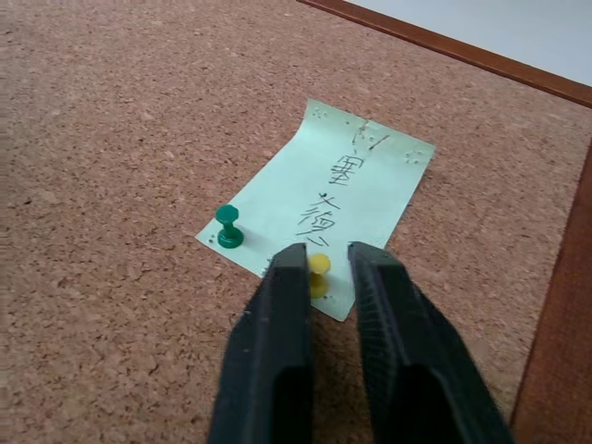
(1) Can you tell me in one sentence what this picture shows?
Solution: A gripper with two dark fingers is reaching toward a pushpin on a pale green handwritten note that lies on a cork board with a wooden frame.
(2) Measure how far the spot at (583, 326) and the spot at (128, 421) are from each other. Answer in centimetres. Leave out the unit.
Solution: 12.0
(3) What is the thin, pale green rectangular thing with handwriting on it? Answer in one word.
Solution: Note
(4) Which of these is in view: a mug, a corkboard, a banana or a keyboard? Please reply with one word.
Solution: Corkboard
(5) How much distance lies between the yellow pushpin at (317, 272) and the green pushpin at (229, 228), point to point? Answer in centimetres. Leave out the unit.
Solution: 3.0
